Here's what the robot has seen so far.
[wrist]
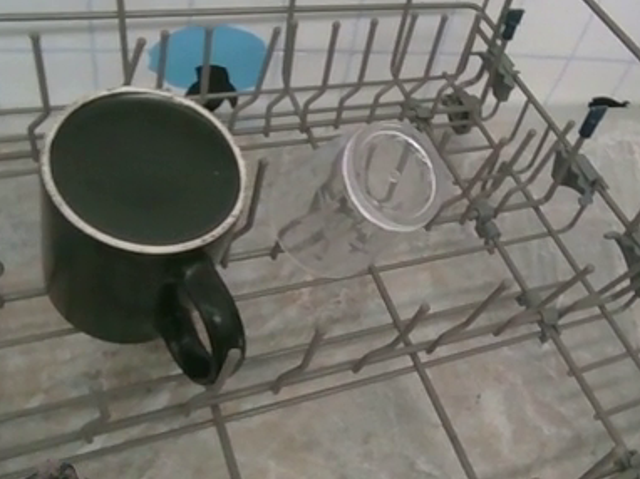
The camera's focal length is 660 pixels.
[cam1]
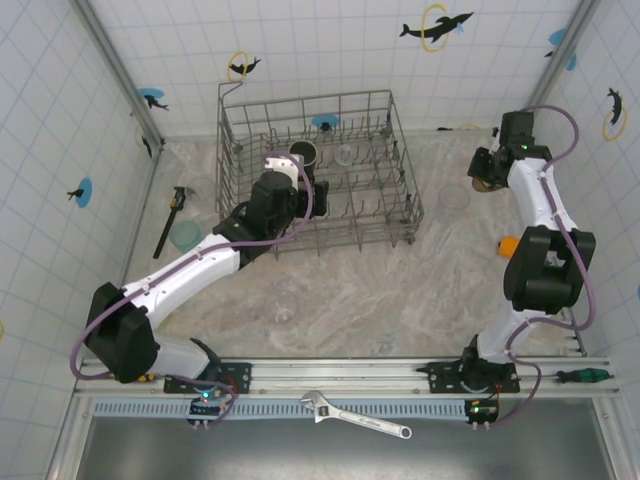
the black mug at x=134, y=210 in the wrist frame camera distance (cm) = 26.5
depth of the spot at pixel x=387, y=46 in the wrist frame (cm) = 53.7
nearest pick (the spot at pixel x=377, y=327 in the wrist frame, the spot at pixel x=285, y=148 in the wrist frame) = spot at pixel x=377, y=327 in the wrist frame
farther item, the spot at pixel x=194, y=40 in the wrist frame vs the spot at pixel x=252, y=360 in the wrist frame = spot at pixel x=194, y=40 in the wrist frame
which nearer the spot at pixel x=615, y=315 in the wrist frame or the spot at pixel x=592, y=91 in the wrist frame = spot at pixel x=615, y=315 in the wrist frame
